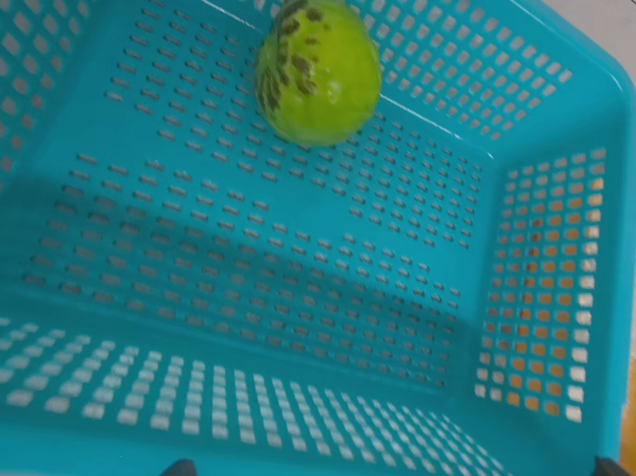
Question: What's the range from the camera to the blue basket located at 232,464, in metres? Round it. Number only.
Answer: 0.15

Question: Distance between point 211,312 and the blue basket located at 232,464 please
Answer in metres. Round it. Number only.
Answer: 0.11

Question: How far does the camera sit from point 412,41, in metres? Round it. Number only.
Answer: 0.26

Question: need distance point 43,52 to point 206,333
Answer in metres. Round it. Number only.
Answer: 0.15

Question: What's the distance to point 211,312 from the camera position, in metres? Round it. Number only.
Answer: 0.25

